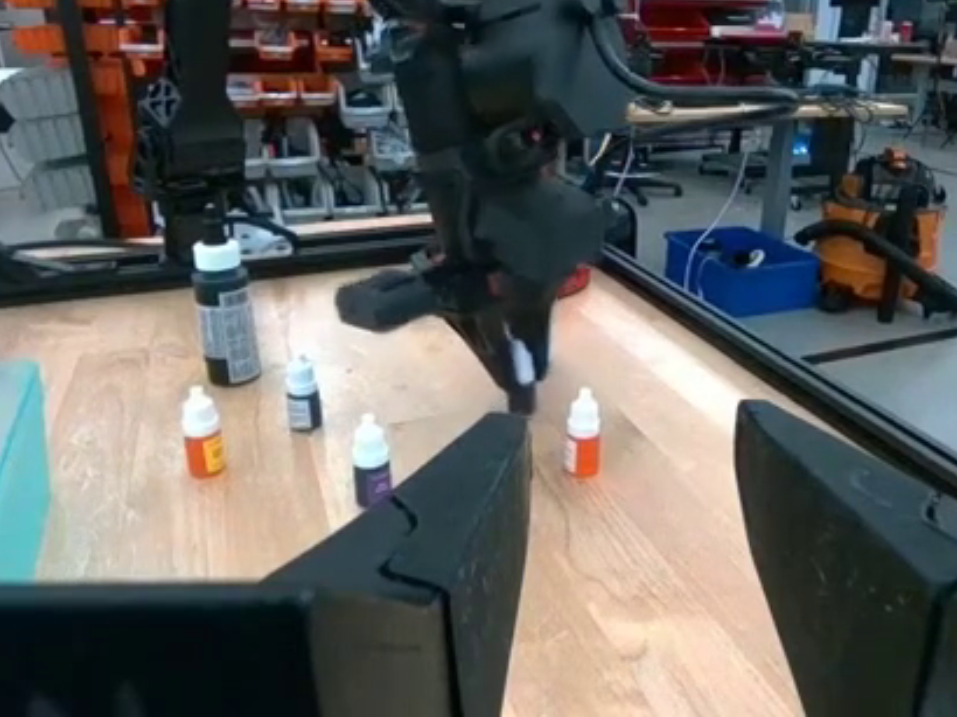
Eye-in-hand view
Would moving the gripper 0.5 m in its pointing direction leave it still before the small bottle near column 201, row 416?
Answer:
No
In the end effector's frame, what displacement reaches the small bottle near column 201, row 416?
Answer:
203 mm to the left / 144 mm down / 258 mm forward
